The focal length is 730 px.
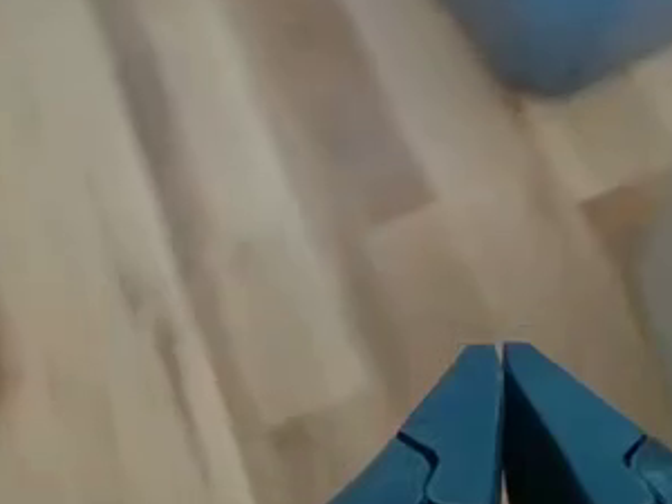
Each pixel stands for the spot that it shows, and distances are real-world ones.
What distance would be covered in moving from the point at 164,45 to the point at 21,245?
0.285 ft

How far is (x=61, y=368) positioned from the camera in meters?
0.238

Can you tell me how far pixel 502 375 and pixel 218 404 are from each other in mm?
154

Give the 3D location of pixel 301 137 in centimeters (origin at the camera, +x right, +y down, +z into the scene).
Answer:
(-1.1, -4.0, 25.9)

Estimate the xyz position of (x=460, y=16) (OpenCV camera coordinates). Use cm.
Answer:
(4.6, -8.6, 26.1)

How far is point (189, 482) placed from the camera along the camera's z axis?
0.730 feet

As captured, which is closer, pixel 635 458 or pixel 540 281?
pixel 635 458

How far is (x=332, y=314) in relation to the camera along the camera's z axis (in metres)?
0.236

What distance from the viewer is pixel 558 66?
0.233m

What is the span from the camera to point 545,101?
0.841 feet

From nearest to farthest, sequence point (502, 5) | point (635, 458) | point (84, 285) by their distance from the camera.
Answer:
point (635, 458) → point (502, 5) → point (84, 285)

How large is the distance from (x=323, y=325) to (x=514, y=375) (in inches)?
5.84

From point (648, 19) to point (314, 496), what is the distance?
0.180 m

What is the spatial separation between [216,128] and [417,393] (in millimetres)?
116

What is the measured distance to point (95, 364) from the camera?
0.237 metres

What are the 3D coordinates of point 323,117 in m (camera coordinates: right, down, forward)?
(-0.003, -0.048, 0.261)

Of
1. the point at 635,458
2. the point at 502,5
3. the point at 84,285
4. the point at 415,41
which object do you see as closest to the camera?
the point at 635,458

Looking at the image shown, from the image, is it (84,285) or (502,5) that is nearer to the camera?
(502,5)

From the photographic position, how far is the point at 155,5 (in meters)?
0.283

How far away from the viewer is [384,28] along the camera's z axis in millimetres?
272

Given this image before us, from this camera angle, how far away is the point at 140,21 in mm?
281

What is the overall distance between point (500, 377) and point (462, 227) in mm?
157

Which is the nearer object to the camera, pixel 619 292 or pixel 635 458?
pixel 635 458
